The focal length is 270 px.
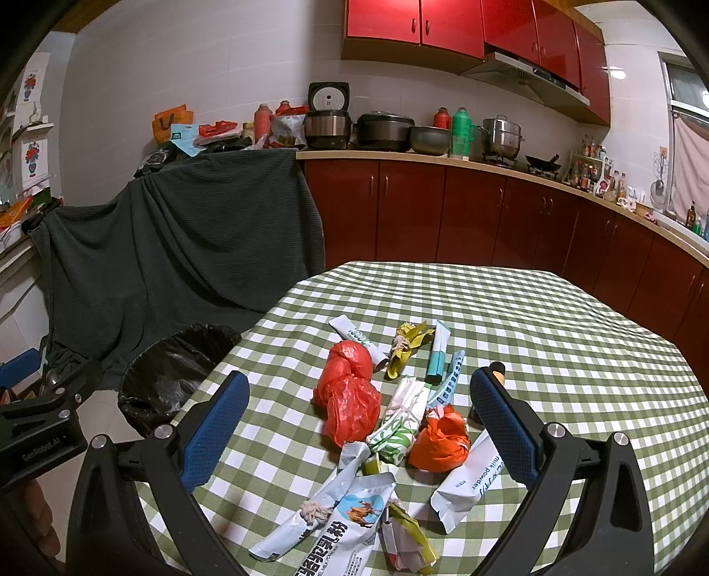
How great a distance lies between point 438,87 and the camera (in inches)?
56.18

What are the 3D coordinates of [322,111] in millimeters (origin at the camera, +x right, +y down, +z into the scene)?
(-186, -944, 1137)

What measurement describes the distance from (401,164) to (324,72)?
37.59 inches

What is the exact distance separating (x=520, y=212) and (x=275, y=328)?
157.1 cm

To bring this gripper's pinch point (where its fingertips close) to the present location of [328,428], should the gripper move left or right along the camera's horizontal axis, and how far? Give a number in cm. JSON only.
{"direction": "left", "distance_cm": 2.5}

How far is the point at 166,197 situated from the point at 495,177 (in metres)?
1.769

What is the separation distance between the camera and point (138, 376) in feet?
1.080

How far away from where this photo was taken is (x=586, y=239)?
1348mm

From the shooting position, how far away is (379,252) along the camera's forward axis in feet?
4.649

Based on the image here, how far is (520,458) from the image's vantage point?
6.2 centimetres

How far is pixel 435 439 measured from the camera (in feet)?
0.525

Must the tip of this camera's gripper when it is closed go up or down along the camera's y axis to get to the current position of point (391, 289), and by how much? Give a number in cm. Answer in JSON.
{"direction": "up", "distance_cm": 4.9}

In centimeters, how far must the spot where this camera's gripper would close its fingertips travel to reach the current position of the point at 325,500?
9.8

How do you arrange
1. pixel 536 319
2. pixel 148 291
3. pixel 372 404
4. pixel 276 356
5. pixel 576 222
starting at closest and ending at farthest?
pixel 372 404, pixel 276 356, pixel 536 319, pixel 148 291, pixel 576 222

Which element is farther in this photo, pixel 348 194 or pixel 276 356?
pixel 348 194

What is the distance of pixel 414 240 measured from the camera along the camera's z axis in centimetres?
140.0

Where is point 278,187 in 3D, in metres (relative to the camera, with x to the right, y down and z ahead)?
(-0.384, -0.525, 1.183)

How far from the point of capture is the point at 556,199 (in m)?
1.325

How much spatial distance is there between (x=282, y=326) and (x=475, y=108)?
6.799 ft

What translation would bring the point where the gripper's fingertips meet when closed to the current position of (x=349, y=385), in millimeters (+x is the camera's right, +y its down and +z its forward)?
(-9, 31, 74)

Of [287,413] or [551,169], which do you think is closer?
[287,413]

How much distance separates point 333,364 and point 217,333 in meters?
0.301

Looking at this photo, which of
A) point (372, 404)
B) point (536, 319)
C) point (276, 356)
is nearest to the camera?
point (372, 404)

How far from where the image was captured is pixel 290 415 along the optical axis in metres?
0.213

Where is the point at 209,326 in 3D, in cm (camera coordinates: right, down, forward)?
(-26.1, 5.0, 42.3)

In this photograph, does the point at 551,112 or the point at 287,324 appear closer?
the point at 287,324

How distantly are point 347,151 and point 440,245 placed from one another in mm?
696
